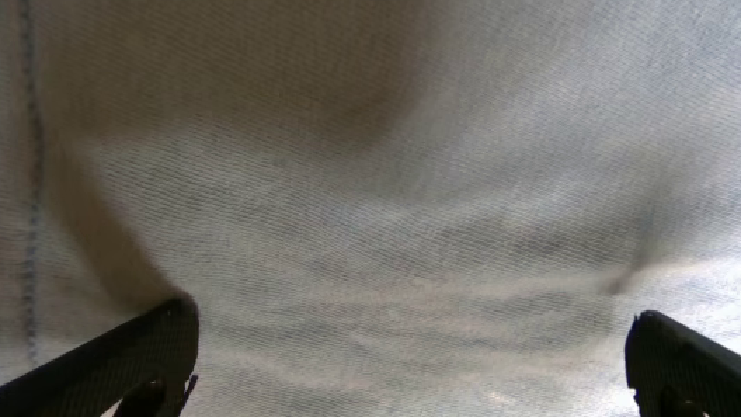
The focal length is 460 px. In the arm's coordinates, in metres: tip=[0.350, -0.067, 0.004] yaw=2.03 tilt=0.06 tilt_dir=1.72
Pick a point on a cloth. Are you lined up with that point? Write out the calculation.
Cloth: pixel (452, 134)
Spot straight below the gripper: (409, 301)
Gap right in the image ~ 0.007 m
Gap up in the image ~ 0.041 m
Image right, in the arm's axes = (cos(yaw), sin(yaw)) = (cos(2.03), sin(2.03)) = (-0.443, 0.896)
Image up, in the arm's axes = (-sin(yaw), cos(yaw)) = (-0.896, -0.443)
Move = gap right * image right + gap up * image up = 0.007 * (-0.443, 0.896) + 0.041 * (-0.896, -0.443) = (-0.040, -0.012) m
New position = tip + move = (0.350, -0.067) + (-0.040, -0.012) = (0.310, -0.079) m
Distance to move = sqrt((-0.040)**2 + (-0.012)**2) = 0.042 m
Lined up (within 0.02 m)? 0.042 >= 0.02, so no
